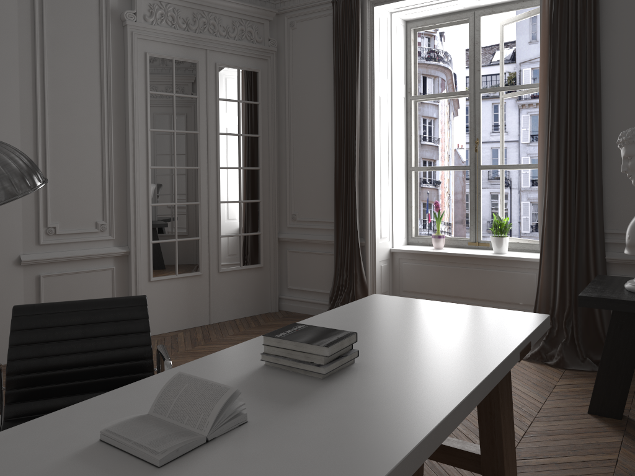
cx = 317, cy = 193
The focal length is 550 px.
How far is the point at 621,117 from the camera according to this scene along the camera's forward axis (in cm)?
403

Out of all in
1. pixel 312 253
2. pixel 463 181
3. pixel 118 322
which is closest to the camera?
pixel 118 322

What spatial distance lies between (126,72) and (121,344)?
3.25 m

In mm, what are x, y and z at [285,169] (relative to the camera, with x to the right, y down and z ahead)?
(-337, -254, 5790)

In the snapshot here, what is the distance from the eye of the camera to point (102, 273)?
4.65m

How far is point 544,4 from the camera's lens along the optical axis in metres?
4.21

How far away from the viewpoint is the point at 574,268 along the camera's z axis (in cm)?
408

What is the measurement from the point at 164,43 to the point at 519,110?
5163mm

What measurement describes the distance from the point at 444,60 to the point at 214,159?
452 cm

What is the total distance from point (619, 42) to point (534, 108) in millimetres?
3811

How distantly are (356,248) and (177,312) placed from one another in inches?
69.4

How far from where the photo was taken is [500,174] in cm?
567

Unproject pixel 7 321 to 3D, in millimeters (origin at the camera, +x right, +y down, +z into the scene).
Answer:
(-2361, 978, 4170)

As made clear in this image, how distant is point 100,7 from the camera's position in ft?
15.2

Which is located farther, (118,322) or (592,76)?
(592,76)

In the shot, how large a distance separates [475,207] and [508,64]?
137 inches

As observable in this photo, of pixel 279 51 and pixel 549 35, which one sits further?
pixel 279 51

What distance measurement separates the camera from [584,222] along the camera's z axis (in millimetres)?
4094

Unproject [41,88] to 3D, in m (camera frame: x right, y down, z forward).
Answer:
(-2.18, -0.83, 4.34)

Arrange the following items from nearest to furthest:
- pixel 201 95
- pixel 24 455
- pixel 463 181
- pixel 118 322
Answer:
pixel 24 455, pixel 118 322, pixel 201 95, pixel 463 181

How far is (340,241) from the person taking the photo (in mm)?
5295

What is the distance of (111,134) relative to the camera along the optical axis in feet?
15.4

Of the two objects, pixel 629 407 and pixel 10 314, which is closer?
pixel 629 407
